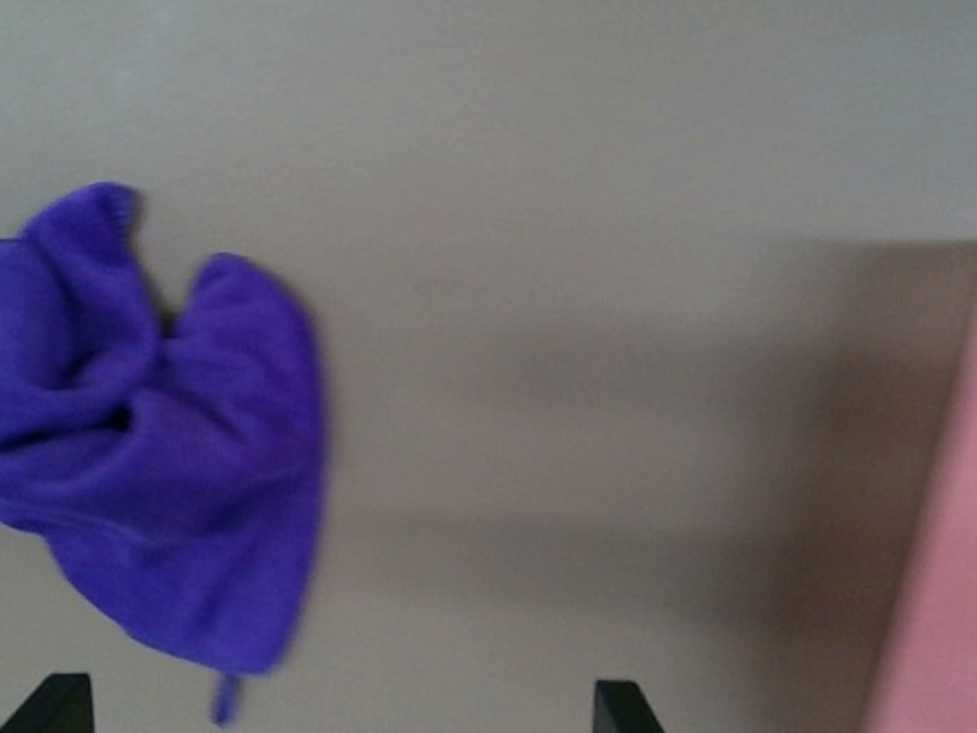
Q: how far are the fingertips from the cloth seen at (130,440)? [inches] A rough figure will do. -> Distance is 6 inches.
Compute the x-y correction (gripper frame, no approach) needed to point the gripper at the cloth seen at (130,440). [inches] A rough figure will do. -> Move the gripper 3 inches left and 1 inch up.
